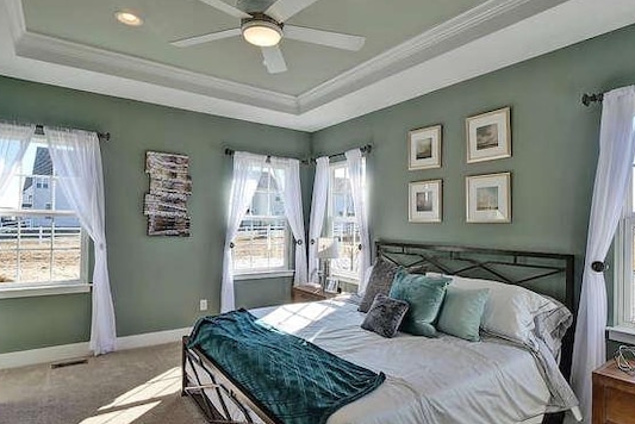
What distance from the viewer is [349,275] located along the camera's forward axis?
194 inches

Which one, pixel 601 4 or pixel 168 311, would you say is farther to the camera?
pixel 168 311

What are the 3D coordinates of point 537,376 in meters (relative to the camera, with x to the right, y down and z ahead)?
(1.35, 1.01, 2.36)

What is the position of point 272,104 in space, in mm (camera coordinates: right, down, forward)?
(-521, -1248, 4641)

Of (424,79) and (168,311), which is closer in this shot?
(424,79)

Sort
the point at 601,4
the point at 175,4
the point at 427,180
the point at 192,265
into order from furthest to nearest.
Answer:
the point at 192,265 > the point at 427,180 > the point at 175,4 > the point at 601,4

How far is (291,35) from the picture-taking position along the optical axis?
2.53 m

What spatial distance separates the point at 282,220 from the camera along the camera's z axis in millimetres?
5523

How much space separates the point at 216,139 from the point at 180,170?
606 millimetres

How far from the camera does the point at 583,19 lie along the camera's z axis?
252 cm

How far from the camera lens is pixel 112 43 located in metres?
3.38

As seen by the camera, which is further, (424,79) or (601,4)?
(424,79)

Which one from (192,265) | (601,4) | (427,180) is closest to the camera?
(601,4)

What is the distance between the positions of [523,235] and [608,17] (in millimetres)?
1556

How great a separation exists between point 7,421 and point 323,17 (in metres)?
3.60

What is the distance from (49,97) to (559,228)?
472cm

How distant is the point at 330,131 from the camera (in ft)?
17.6

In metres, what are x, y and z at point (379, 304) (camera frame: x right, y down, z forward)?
(0.46, 0.69, 2.92)

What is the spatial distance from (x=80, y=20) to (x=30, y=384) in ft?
9.77

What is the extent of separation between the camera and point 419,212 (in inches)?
157

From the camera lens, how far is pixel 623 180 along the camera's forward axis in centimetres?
246

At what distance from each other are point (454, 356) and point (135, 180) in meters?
3.70

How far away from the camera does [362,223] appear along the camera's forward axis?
180 inches
